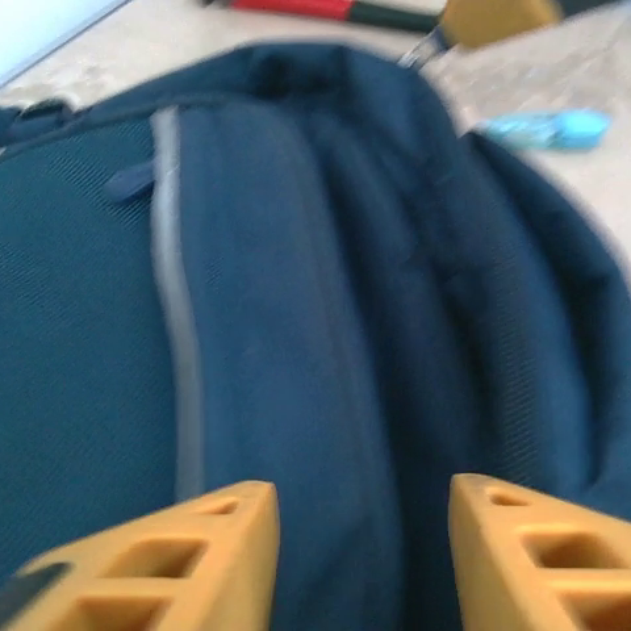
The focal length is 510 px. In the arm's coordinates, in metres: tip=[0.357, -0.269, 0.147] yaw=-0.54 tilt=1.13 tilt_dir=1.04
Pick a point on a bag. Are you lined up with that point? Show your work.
Bag: at (250, 268)
Where the gripper would land if lowered straight down: (364, 611)
Gap right in the image ≈ -0.034 m
Gap up in the image ≈ 0.075 m
Image right, in the arm's axes = (cos(yaw), sin(yaw)) = (cos(-0.54), sin(-0.54)) = (0.858, -0.514)
Image up, in the arm's axes = (-sin(yaw), cos(yaw)) = (0.514, 0.858)
Move = gap right × image right + gap up × image up = -0.034 × (0.858, -0.514) + 0.075 × (0.514, 0.858) = (0.009, 0.082) m
New position = tip + move = (0.357, -0.269) + (0.009, 0.082) = (0.366, -0.187) m
Distance to move = √(0.009² + 0.082²) = 0.082 m
Lined up (within 0.02 m)? 0.082 ≥ 0.02, so no
